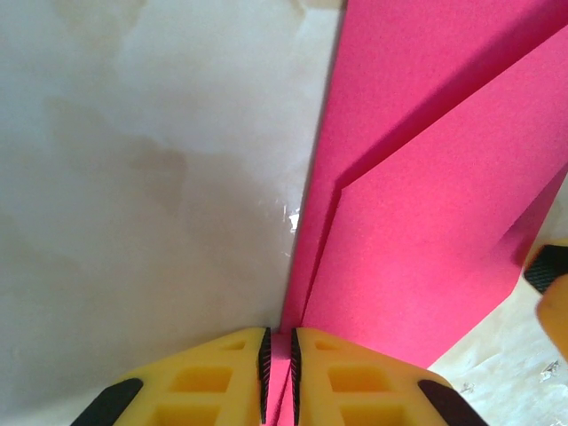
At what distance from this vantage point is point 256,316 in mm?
88

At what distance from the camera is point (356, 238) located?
8.8cm

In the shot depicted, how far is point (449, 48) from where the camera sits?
0.075 m

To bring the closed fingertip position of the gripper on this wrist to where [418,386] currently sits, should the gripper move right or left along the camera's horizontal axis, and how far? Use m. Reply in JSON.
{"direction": "right", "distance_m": 0.024}

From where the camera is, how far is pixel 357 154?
0.078m

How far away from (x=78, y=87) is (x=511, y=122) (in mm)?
100

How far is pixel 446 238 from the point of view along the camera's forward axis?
0.332 ft

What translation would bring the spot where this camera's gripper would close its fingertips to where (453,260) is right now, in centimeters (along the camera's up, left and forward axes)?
(2.1, -5.3, 1.3)

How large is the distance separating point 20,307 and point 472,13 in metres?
0.109

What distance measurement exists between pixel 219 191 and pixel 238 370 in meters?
0.035

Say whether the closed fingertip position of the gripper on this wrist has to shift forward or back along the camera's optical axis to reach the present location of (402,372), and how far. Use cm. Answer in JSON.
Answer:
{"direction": "back", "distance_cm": 2.7}

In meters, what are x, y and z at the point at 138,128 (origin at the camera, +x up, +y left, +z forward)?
(0.015, 0.024, 0.060)

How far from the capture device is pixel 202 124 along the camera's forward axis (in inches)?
2.51

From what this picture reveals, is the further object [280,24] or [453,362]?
[453,362]

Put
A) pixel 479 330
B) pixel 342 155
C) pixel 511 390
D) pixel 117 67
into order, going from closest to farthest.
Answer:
pixel 117 67 < pixel 342 155 < pixel 479 330 < pixel 511 390

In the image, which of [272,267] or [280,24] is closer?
[280,24]

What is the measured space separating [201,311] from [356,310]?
4.4 centimetres

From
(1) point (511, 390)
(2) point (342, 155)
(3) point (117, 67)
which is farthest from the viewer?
(1) point (511, 390)

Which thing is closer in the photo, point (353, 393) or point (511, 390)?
point (353, 393)

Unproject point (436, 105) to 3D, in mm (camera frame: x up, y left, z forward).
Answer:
(26, -37, 81)

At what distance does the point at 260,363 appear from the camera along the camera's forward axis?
7.8 cm

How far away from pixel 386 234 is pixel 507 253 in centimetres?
5.5

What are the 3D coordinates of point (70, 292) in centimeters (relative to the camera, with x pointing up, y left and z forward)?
(-1.5, 4.1, 6.8)

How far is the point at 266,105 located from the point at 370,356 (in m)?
0.056

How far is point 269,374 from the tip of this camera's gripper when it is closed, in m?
0.009

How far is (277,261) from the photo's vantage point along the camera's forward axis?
0.083m

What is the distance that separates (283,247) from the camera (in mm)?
82
